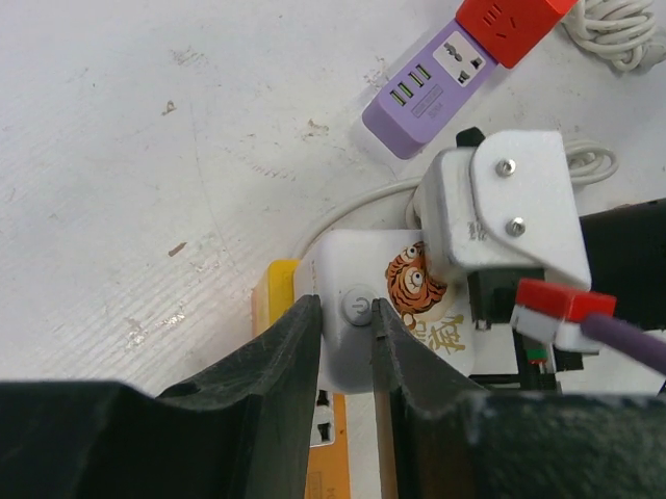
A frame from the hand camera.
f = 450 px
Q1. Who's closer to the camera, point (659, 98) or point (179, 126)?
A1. Point (179, 126)

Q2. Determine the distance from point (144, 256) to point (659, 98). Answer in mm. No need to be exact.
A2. 483 mm

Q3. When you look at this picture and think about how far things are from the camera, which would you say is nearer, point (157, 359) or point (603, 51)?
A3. Point (157, 359)

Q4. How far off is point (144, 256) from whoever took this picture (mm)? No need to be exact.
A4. 277 mm

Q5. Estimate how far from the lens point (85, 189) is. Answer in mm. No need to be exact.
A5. 275 mm

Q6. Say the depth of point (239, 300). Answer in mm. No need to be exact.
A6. 287 mm

